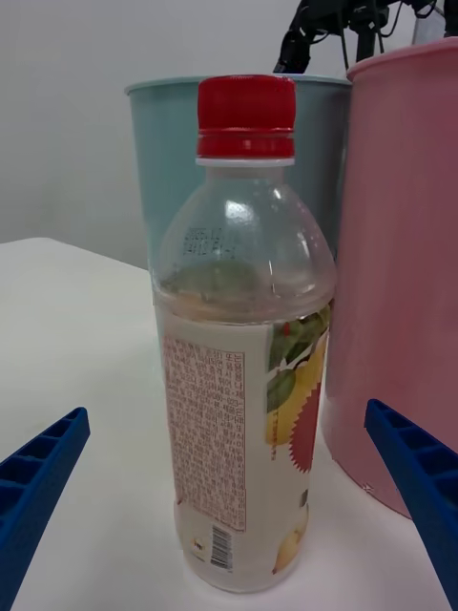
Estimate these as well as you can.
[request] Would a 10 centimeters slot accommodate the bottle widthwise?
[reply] Yes.
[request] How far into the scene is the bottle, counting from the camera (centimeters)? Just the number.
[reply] 11.4
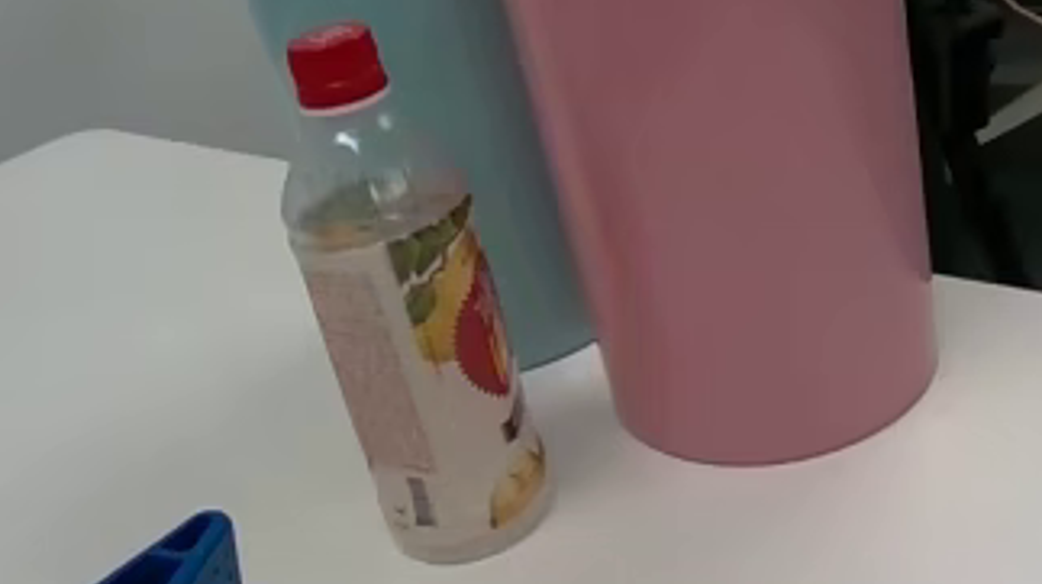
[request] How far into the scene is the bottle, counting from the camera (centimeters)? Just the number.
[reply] 45.0
